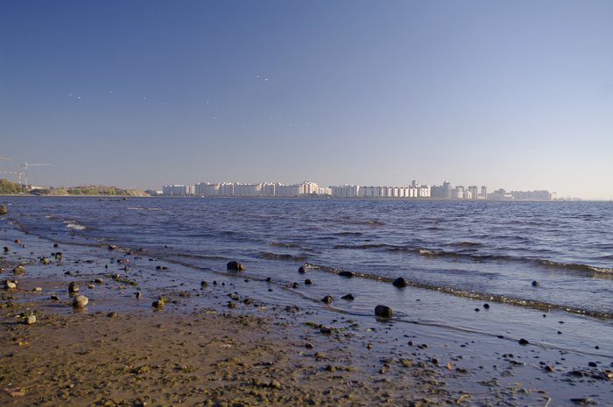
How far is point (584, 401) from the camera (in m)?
4.105
